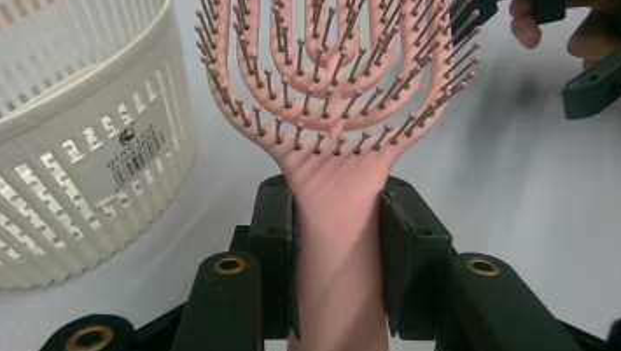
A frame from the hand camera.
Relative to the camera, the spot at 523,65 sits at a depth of 13.1in.
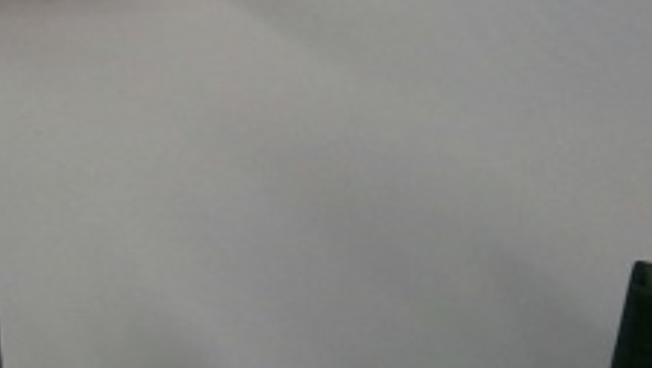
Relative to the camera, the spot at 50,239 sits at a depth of 6.6in.
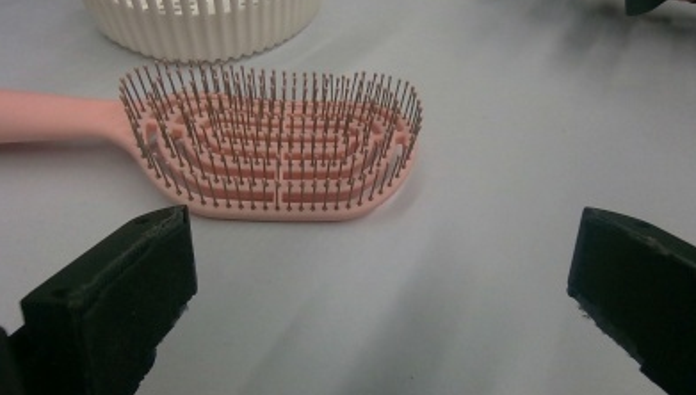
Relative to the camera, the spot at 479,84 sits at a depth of 9.6in.
